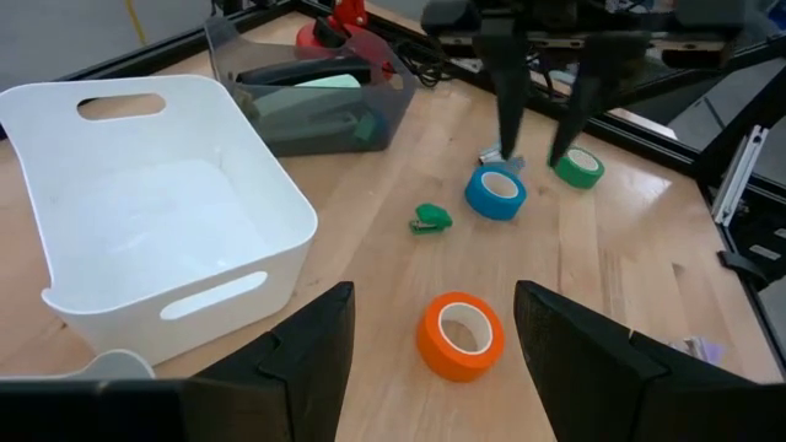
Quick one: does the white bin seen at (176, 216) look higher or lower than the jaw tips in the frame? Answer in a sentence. In the frame, the white bin seen at (176, 216) appears higher than the jaw tips.
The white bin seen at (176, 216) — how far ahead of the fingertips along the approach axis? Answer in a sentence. Counting only the direction the gripper points, the white bin seen at (176, 216) is ahead of the jaw tips by 207 mm.
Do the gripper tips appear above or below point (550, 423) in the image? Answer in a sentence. In the image, the gripper tips are above point (550, 423).
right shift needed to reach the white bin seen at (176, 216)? No.
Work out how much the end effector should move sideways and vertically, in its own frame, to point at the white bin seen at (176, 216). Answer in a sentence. The alignment correction needed for the white bin seen at (176, 216) in the tool frame is 190 mm to the left and 48 mm down.
